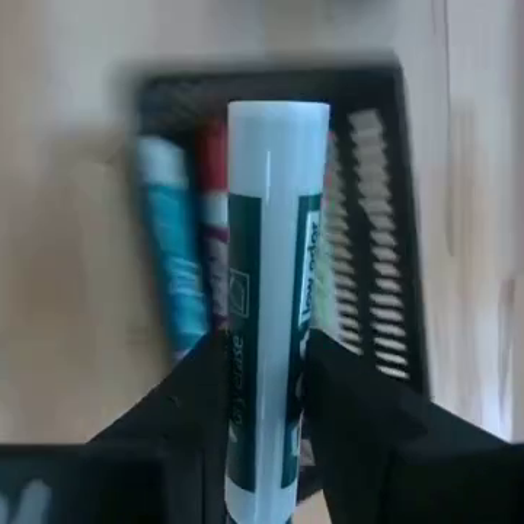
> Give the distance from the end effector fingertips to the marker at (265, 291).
1.2in.
